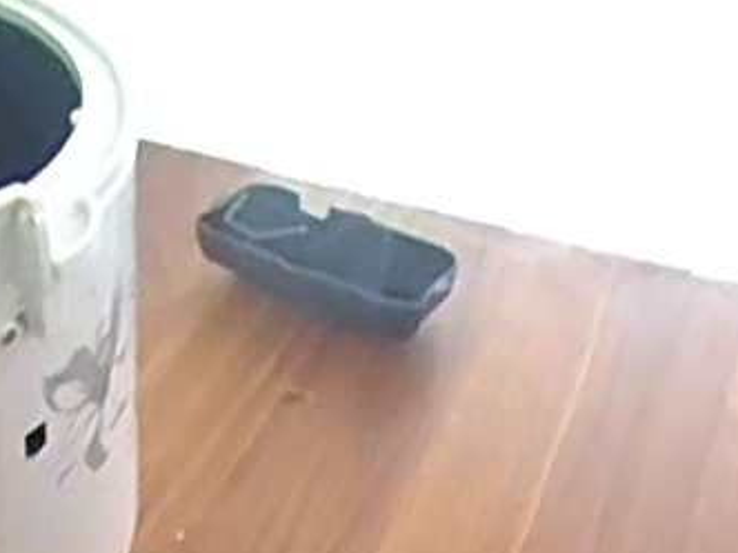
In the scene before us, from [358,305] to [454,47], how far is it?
2.977 ft

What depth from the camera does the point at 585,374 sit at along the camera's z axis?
61.2 cm

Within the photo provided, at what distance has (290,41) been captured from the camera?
5.344 ft

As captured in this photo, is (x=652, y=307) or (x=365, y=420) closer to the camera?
(x=365, y=420)

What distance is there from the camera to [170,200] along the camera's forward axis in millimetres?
763

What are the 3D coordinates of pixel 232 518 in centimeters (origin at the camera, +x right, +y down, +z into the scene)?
(-4.8, 8.5, 52.6)

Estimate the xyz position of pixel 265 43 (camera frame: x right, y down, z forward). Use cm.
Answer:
(-11.6, -26.2, 167.2)

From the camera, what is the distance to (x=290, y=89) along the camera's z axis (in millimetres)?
1702

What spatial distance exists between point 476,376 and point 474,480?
0.218ft

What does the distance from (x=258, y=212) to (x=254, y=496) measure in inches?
6.63

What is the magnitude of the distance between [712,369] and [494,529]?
0.460 ft

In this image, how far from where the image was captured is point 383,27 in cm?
151.6

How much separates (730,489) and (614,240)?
3.926ft

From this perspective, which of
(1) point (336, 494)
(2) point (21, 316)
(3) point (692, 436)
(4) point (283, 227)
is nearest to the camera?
(2) point (21, 316)

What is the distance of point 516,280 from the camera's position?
674mm

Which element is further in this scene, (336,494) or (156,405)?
(156,405)

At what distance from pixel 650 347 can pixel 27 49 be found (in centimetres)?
30.7

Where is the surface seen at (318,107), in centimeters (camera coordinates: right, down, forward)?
(-5.8, -19.6, 173.4)

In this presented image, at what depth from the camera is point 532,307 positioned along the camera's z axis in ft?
2.144

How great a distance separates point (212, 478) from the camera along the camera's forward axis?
541mm

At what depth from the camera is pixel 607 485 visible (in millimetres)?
559

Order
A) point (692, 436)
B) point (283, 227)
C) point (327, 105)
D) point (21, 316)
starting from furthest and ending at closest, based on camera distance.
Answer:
point (327, 105) > point (283, 227) > point (692, 436) > point (21, 316)

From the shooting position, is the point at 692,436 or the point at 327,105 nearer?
the point at 692,436
